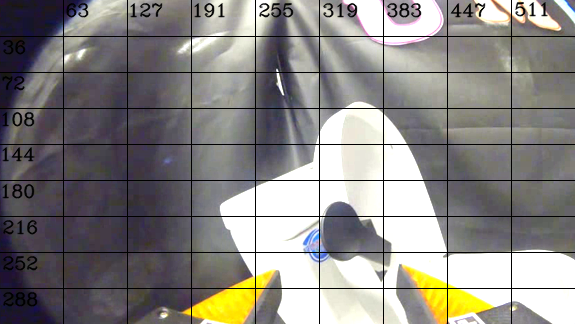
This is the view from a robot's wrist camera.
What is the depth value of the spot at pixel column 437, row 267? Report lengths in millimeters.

roughly 364 millimetres

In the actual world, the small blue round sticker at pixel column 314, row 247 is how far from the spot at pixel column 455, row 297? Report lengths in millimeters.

roughly 149 millimetres

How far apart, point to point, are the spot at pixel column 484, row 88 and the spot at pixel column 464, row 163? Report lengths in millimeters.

roughly 275 millimetres

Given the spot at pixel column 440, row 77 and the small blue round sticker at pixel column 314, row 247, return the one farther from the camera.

the spot at pixel column 440, row 77

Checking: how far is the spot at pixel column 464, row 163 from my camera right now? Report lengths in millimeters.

roughly 519 millimetres

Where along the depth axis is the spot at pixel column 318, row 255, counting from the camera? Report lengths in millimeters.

roughly 209 millimetres

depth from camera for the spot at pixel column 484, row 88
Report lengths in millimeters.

roughly 428 millimetres

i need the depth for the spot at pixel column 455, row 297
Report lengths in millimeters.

roughly 70 millimetres

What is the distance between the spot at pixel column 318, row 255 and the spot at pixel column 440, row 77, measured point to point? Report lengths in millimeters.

roughly 647 millimetres

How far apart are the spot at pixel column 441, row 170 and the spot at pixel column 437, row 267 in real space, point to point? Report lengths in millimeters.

roughly 352 millimetres

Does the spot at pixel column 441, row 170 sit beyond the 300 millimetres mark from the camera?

yep

